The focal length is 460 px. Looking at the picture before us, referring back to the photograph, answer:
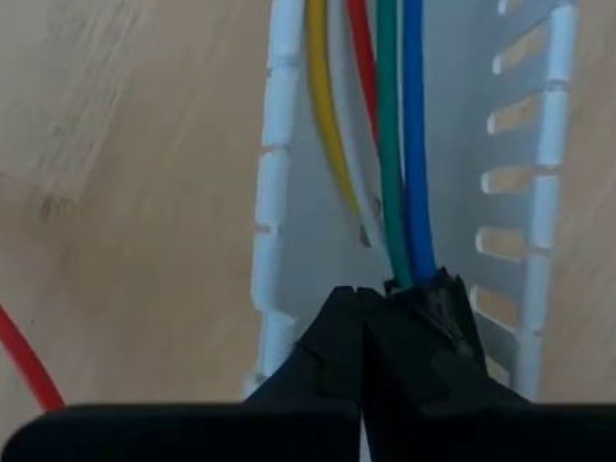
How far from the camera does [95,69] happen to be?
0.122 metres

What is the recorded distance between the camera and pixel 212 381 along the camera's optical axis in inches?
5.03

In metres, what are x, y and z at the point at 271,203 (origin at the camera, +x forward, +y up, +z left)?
(0.122, 0.007, 0.010)

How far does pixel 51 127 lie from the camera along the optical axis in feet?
0.405

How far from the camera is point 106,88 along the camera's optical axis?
0.402 feet

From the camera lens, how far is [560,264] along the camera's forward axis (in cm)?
12.5

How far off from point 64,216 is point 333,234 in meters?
0.073

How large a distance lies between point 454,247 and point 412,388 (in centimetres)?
7.0

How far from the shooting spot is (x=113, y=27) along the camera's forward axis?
4.79 inches

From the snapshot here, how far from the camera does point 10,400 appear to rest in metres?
0.128

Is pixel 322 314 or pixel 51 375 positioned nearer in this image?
pixel 322 314

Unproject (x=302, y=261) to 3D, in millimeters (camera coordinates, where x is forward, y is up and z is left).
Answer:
(126, -8, 1)

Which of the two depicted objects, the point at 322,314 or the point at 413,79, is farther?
the point at 413,79

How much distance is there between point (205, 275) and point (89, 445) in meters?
0.090

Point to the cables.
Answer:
(391,126)

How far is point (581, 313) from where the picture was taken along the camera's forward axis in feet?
0.413

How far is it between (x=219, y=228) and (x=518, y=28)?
3.82 inches
